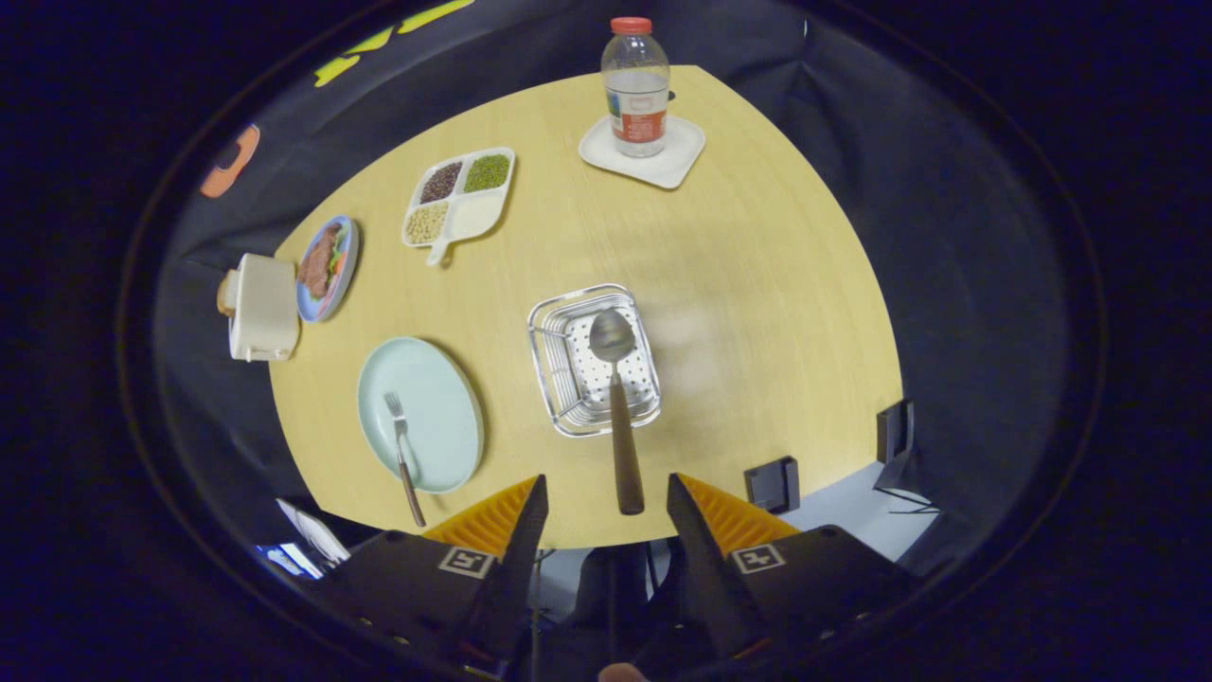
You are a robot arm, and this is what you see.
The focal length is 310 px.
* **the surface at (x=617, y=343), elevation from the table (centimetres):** 2.3
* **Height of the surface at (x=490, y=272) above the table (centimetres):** 0.0
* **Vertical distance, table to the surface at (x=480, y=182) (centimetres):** 1.6
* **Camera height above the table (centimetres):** 28.4
